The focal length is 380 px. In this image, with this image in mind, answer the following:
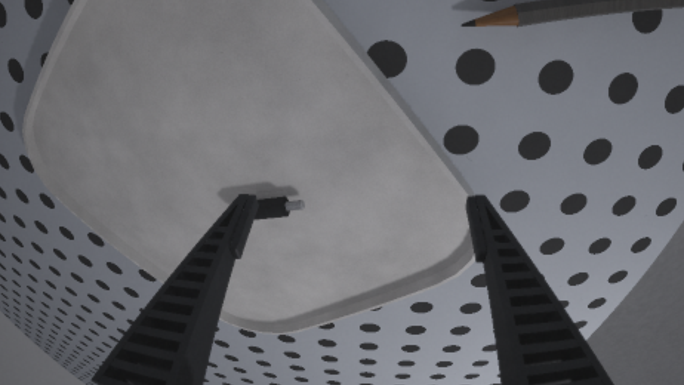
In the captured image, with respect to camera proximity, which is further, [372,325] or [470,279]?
[372,325]

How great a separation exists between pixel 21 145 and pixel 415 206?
0.302 m

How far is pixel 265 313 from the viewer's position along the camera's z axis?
1.065 ft

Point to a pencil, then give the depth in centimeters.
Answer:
(598, 6), 12.0 centimeters

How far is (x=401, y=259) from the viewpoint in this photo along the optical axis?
0.251 metres

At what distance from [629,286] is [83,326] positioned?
27.00 inches

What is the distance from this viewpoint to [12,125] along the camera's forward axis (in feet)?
0.718

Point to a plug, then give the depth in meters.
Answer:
(277, 208), 0.215 meters

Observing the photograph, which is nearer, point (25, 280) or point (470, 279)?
point (470, 279)

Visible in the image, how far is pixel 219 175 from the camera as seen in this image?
0.717 ft

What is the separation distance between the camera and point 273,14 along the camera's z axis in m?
0.151

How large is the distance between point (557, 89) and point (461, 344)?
0.268m

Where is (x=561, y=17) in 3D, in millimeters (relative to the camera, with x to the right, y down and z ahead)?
(89, -71, 127)

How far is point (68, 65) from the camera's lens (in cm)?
17.8

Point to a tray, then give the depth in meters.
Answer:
(233, 111), 0.188 meters

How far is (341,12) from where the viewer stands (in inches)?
5.92

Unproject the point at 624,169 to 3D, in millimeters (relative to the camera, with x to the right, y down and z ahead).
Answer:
(166, -11, 184)

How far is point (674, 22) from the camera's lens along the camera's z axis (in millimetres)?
121

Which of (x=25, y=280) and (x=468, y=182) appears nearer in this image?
(x=468, y=182)

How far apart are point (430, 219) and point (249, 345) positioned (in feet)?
0.893
